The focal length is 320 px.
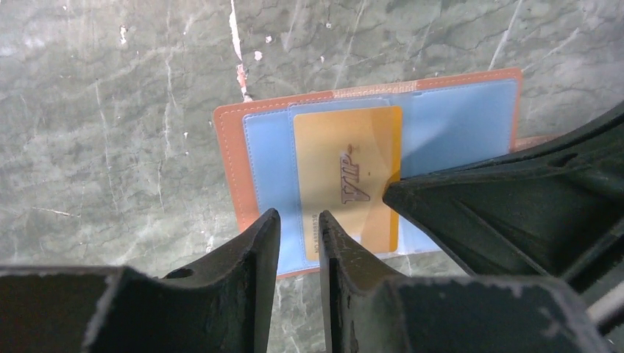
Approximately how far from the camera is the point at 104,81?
0.14m

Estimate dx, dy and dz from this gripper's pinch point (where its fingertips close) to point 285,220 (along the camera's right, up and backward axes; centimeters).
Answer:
(-0.9, -0.6, -3.0)

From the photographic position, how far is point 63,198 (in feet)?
0.52

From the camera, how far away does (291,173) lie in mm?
171

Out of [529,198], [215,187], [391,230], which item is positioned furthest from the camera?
[391,230]

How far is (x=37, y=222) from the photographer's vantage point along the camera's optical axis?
0.16m

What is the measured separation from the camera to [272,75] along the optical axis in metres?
0.15

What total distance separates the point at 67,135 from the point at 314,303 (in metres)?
0.17

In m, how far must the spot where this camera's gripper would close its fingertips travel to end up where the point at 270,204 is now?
0.03

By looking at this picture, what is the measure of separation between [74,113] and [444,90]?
18.2 centimetres

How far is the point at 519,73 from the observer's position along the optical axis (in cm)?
17.0

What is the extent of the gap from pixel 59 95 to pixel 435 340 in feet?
0.58

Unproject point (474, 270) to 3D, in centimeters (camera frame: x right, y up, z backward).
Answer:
(7.3, -4.1, -14.2)

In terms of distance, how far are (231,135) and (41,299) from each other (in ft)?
0.43

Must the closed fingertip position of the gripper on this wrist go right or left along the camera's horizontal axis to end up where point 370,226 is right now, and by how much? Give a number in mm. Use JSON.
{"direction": "right", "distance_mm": 41}

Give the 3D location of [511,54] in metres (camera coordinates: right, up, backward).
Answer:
(0.106, 0.066, -0.166)

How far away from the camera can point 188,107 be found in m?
0.15

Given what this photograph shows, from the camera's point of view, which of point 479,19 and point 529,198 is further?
point 479,19

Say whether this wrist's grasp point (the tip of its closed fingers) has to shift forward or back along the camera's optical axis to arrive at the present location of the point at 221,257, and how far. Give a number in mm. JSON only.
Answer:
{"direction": "back", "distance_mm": 61}

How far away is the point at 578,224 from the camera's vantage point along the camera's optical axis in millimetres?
115

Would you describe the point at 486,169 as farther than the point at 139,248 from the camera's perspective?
No

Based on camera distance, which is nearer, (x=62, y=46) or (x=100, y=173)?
(x=62, y=46)

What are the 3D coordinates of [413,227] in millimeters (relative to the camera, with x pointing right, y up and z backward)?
(63, -30, -194)

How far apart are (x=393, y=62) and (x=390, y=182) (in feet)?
0.21

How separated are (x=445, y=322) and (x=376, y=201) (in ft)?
0.50

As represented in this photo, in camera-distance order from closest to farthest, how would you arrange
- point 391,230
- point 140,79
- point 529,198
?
point 529,198 < point 140,79 < point 391,230

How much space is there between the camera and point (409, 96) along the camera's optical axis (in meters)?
0.17
